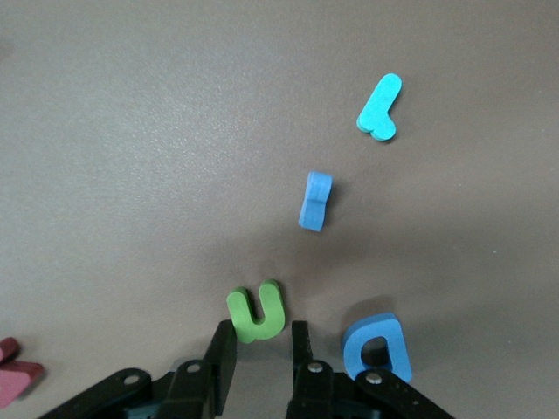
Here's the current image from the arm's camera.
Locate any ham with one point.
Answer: No ham in view, so I can't say.
